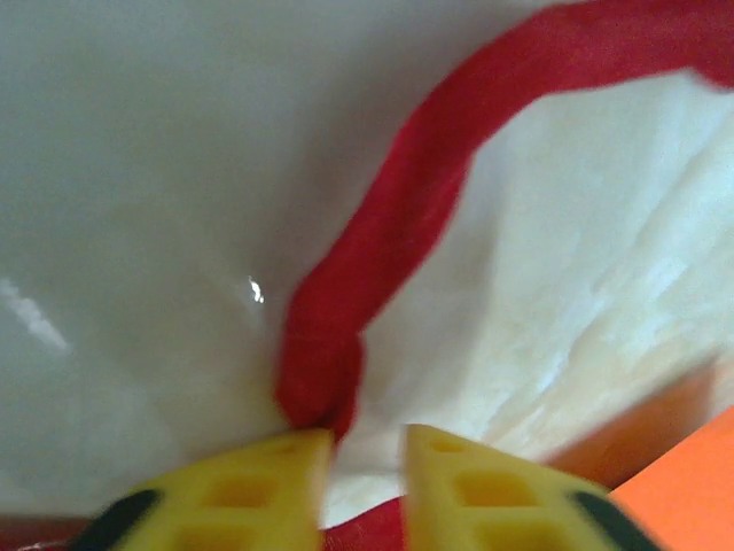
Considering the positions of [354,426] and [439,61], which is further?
[354,426]

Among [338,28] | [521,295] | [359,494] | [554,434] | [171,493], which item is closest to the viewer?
[338,28]

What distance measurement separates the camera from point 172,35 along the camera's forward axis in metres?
0.039

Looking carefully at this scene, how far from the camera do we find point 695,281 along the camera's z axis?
106 millimetres

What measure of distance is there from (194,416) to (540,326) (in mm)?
69

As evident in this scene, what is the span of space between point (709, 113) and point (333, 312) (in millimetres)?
67

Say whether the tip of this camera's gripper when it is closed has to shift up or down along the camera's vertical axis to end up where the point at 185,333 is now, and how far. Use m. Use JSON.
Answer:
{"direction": "up", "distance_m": 0.027}

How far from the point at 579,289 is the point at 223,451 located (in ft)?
0.248

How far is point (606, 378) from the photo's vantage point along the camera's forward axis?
0.409 feet

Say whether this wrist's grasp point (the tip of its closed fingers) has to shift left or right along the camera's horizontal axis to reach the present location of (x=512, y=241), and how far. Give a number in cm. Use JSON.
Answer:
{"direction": "right", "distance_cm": 2.4}

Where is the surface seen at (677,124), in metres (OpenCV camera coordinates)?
(0.049, -0.024, 0.069)

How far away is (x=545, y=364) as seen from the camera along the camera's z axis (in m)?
0.106

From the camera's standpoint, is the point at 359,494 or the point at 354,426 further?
the point at 359,494

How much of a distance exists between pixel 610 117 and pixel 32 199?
2.85 inches

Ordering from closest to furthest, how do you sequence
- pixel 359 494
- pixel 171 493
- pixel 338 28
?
pixel 338 28
pixel 171 493
pixel 359 494

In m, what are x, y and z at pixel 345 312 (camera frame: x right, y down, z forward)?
(-0.002, 0.005, 0.068)

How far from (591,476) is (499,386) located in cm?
12.1

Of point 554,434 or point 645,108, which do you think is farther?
point 554,434

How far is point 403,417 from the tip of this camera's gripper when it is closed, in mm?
11

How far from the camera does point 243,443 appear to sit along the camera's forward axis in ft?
0.273

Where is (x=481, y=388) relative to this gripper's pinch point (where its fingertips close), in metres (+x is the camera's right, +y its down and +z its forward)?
(0.027, -0.009, 0.009)

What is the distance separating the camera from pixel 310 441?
84 millimetres

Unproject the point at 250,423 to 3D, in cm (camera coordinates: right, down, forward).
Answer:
(-1.9, 2.5, 8.0)

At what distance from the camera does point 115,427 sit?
0.069 meters

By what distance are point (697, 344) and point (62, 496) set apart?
164 mm

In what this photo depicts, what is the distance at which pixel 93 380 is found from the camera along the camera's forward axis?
0.061m

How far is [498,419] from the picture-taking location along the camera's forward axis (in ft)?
0.383
